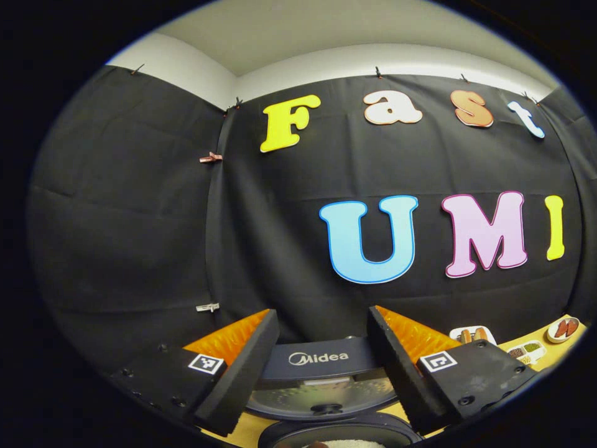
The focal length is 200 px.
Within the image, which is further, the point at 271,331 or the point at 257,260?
the point at 257,260

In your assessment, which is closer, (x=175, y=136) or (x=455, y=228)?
(x=455, y=228)

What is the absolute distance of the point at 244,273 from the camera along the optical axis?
765 mm

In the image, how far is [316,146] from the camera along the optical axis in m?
0.727

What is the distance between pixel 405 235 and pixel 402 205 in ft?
0.372

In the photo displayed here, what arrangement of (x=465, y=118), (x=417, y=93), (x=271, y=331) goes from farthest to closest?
(x=417, y=93), (x=465, y=118), (x=271, y=331)

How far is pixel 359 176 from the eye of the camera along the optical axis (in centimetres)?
64.4

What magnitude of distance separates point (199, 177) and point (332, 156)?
58.1 cm

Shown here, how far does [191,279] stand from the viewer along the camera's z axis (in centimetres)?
67.3

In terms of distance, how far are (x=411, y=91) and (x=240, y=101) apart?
3.185 ft

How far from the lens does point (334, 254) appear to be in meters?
0.652

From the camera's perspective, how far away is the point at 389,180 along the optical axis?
0.603 meters

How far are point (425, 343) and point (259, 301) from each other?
2.404ft

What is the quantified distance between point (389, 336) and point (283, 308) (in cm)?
64.8

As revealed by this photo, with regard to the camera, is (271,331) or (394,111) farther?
(394,111)

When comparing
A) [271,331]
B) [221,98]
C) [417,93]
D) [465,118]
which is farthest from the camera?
[221,98]

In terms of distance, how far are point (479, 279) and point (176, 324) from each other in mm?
1083

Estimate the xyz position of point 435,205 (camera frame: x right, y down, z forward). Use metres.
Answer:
(0.436, -0.073, 0.529)

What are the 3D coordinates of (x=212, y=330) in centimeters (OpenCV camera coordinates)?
(-37.7, 49.8, 66.5)

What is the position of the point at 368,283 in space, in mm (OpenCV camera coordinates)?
(221, 218, 584)

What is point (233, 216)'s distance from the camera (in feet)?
2.658

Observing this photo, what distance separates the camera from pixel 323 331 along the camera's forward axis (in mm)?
601

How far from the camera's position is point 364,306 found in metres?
0.572
